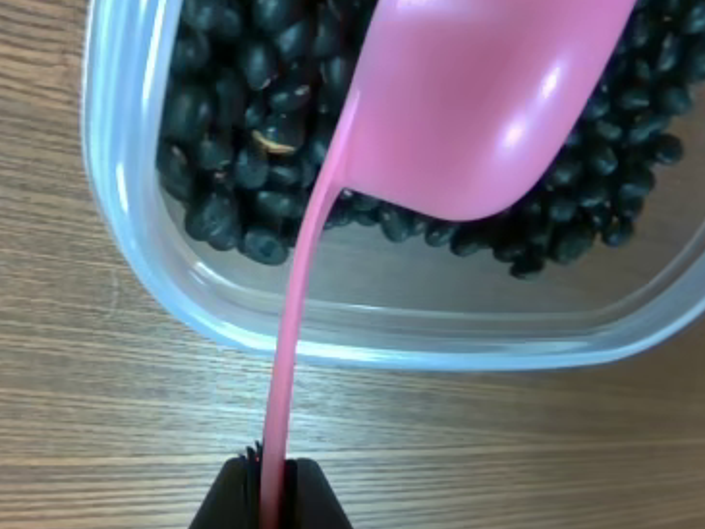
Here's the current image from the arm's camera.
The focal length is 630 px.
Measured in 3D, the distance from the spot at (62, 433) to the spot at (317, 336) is twelve centimetres.
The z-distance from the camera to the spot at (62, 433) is twenty centimetres.
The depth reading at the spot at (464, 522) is thirty-three centimetres.
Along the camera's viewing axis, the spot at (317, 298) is twenty-one centimetres out.
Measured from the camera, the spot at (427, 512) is thirty-one centimetres away.
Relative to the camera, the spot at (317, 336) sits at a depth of twelve centimetres.
